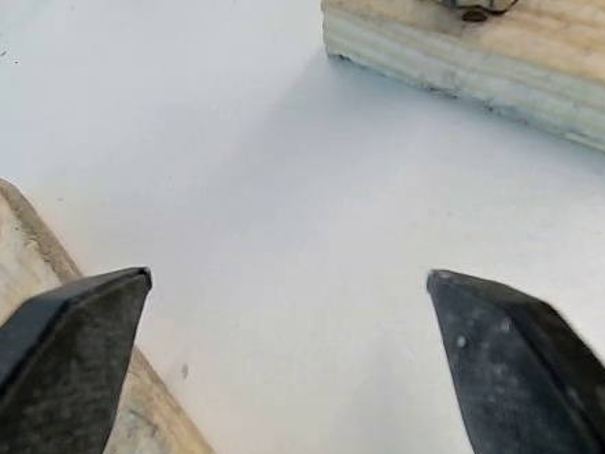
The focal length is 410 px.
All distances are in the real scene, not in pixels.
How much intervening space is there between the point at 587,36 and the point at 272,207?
11.4 cm

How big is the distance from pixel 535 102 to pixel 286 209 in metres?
0.091

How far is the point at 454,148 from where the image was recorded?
156mm

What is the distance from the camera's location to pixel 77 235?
173 millimetres

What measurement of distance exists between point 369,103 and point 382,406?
0.116 m

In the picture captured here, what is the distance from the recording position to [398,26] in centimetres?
15.7

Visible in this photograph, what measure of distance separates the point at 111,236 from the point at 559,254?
162mm

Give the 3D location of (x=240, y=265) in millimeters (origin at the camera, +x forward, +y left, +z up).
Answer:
(151, 23, -14)

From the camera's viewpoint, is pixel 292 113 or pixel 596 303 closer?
pixel 596 303

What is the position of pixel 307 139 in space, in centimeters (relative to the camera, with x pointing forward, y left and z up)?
(17.2, -0.2, 3.6)

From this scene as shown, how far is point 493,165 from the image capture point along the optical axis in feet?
0.493

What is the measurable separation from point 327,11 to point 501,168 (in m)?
0.092

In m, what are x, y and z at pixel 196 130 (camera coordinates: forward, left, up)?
(0.187, 0.048, 0.044)

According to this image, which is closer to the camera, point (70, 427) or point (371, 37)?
point (70, 427)

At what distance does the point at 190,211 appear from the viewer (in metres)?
0.167

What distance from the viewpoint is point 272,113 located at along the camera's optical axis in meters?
0.183

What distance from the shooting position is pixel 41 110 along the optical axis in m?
0.216

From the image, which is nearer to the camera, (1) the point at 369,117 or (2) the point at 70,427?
(2) the point at 70,427

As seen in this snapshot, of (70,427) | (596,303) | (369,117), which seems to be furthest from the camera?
(369,117)

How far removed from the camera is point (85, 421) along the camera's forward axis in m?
0.066

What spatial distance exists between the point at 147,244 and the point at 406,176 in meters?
0.104

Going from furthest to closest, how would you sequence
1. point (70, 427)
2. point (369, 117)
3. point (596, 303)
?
point (369, 117) → point (596, 303) → point (70, 427)

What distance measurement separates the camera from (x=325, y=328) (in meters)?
0.135
